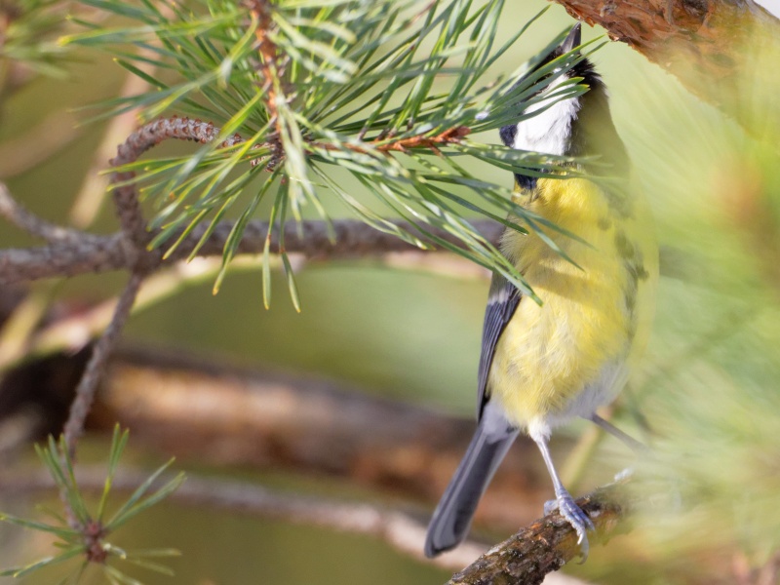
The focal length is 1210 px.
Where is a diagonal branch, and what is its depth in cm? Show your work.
Position in the image: (99, 364)
Opposite edges: (68, 451), (136, 272)
Apparent size = sqrt((136 - 68)^2 + (451 - 272)^2) = 191 px
Actual size ≈ 4.3 cm
Depth = focal length * actual size / apparent size = 1210 * 4.3 / 191 = 27.2 cm
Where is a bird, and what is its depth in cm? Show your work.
Position in the image: (572, 296)
Opposite edges: (459, 542), (580, 27)
Apparent size = sqrt((580 - 459)^2 + (542 - 27)^2) = 529 px
Actual size ≈ 13.5 cm
Depth = focal length * actual size / apparent size = 1210 * 13.5 / 529 = 30.9 cm
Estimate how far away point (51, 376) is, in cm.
39.7
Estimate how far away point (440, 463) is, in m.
0.39
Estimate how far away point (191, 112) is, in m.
0.23
